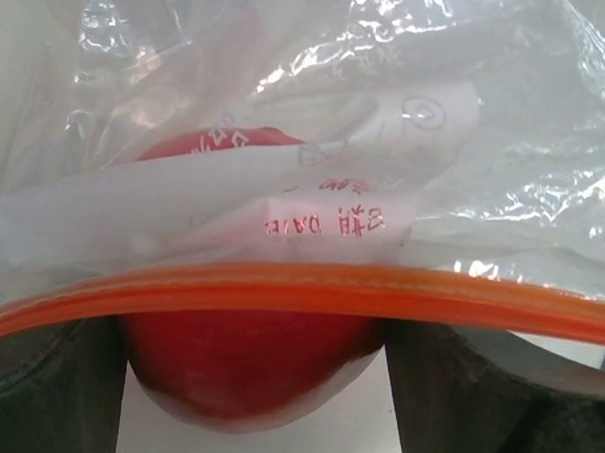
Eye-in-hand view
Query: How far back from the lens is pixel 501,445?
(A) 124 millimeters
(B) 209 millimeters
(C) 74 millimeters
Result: C
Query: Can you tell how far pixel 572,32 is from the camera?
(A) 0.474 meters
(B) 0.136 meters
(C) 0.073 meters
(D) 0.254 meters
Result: D
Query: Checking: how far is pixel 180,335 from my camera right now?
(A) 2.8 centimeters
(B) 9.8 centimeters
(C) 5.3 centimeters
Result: B
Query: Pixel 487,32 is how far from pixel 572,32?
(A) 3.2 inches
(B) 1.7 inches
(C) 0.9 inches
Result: B
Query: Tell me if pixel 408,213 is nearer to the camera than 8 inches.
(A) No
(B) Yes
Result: B
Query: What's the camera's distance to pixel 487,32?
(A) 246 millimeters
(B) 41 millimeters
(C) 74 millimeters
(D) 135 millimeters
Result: A
